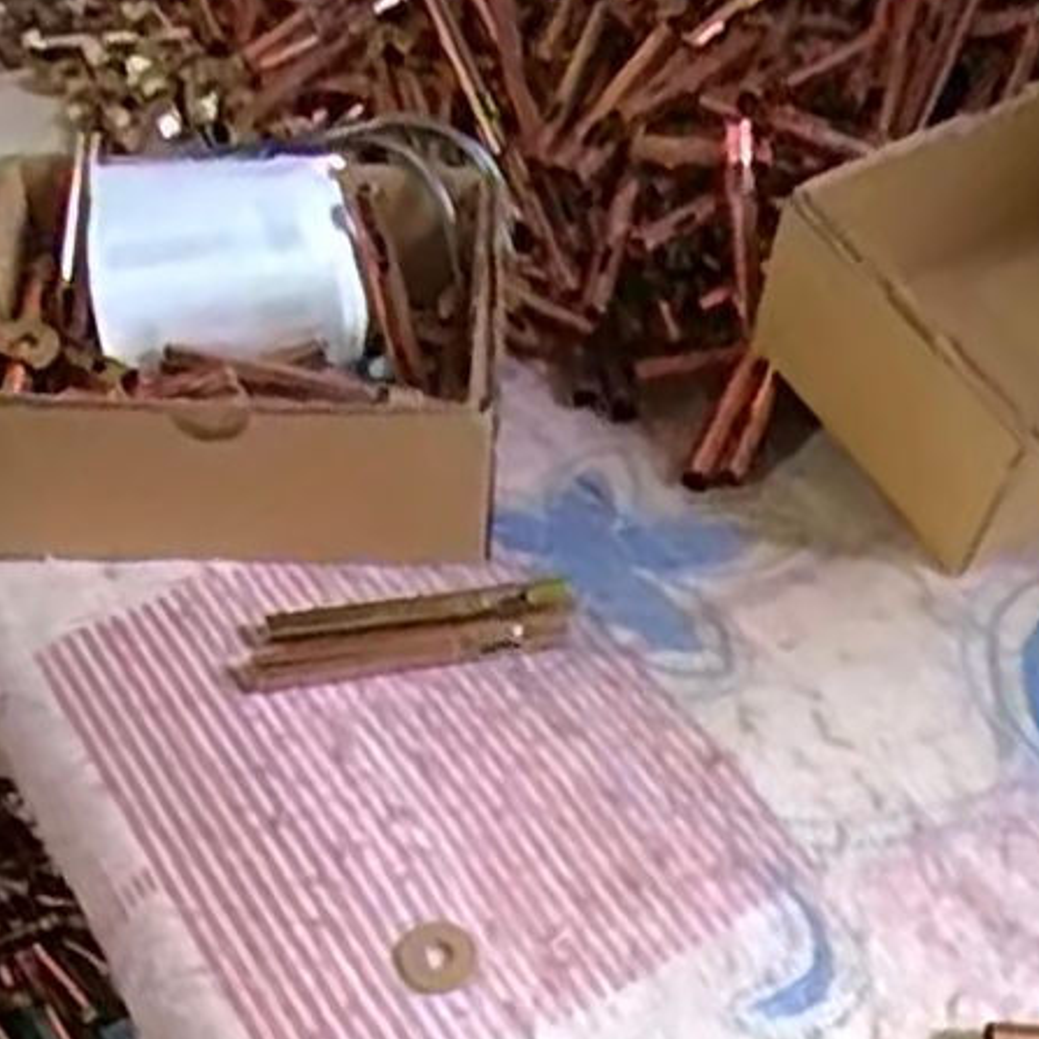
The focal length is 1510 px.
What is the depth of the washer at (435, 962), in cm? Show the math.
Endpoints: (391, 959), (479, 959)
Physical size ≈ 2.5 cm
Apparent size = 479 − 391 = 88 px
Depth = focal length × physical size / apparent size = 1510 × 2.5 / 88 = 42.9 cm
